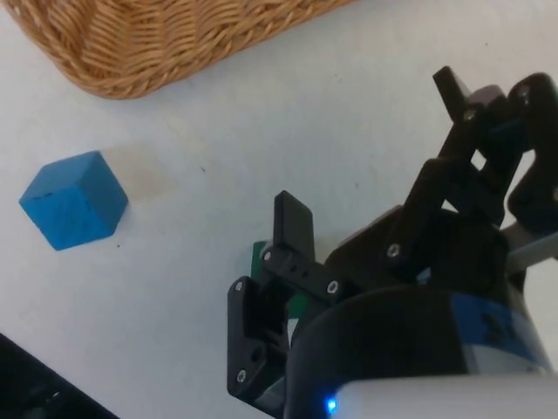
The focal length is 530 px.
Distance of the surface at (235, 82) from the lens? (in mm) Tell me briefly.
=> The distance between the lens and the surface at (235, 82) is 376 mm.
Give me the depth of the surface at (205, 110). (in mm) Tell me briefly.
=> The surface at (205, 110) sits 388 mm from the camera.
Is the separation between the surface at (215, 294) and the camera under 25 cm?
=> No
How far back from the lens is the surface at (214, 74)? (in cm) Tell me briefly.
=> Measured from the camera, the surface at (214, 74) is 37.2 cm away.
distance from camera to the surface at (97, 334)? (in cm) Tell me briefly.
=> The z-distance from the camera to the surface at (97, 334) is 53.3 cm.
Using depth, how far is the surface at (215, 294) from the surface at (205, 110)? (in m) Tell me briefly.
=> The estimated distance from the surface at (205, 110) to the surface at (215, 294) is 0.187 m.
